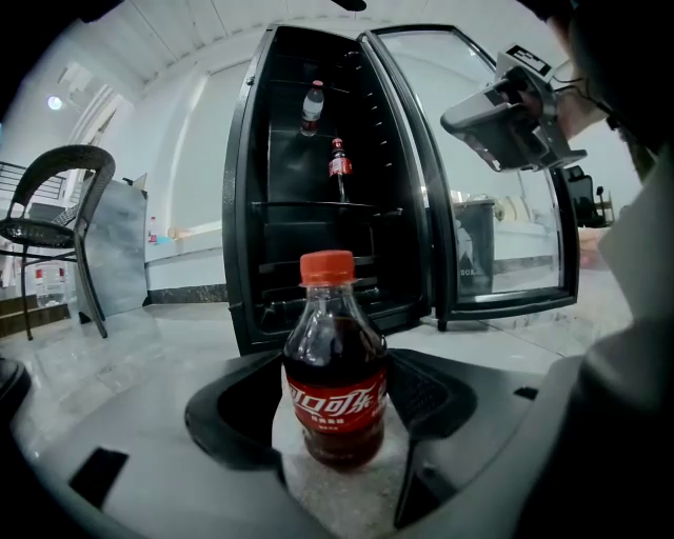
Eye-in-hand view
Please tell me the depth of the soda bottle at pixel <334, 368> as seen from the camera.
8.5 centimeters
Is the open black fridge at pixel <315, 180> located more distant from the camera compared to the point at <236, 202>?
yes
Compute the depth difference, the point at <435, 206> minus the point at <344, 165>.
-11.5 centimeters
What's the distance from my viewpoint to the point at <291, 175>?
52.8 centimeters
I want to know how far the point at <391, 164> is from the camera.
34.8 centimeters
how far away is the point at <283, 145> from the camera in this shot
51.2 centimeters
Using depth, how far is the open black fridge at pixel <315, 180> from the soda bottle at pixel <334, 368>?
61.9 centimeters
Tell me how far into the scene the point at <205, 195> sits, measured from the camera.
95.1 centimeters
